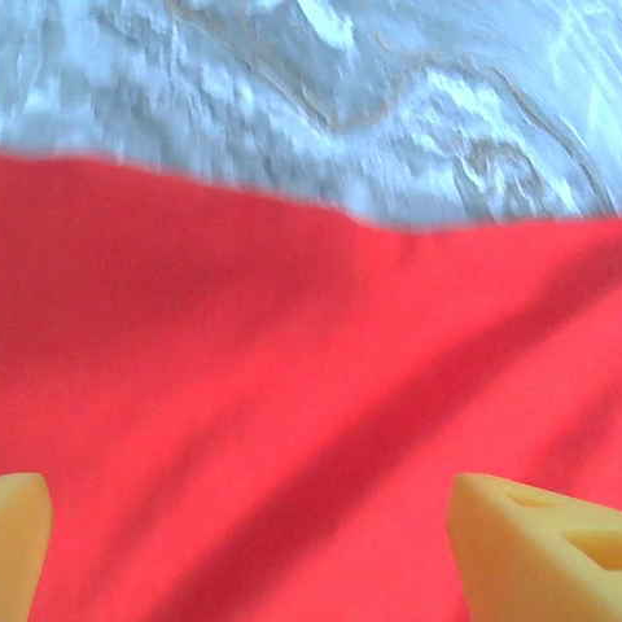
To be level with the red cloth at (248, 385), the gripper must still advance 6 cm.
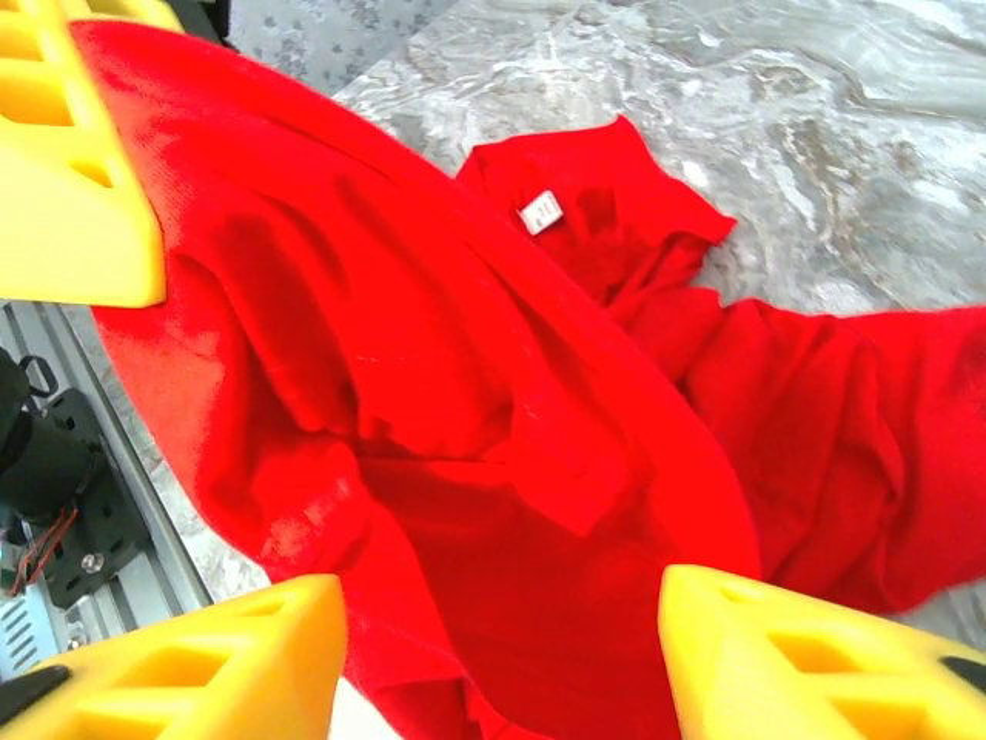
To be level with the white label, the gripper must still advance 40 cm.
